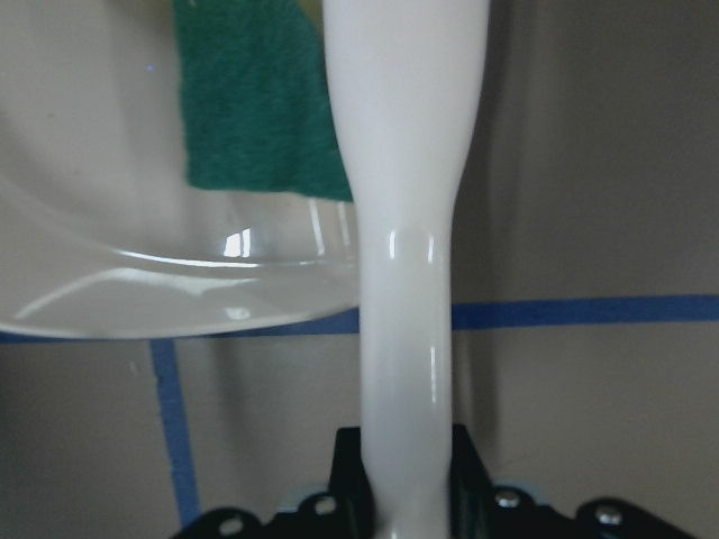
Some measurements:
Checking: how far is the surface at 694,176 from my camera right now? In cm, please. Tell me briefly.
Roughly 17.4 centimeters.
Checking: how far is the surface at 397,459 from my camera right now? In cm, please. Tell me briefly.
Roughly 12.9 centimeters.
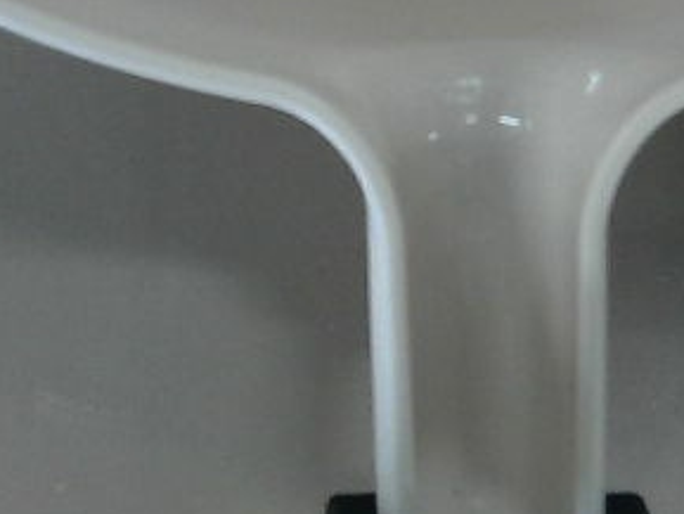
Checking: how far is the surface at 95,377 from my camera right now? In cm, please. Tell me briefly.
Roughly 22.2 centimeters.
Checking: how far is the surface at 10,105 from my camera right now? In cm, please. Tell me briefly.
Roughly 20.4 centimeters.
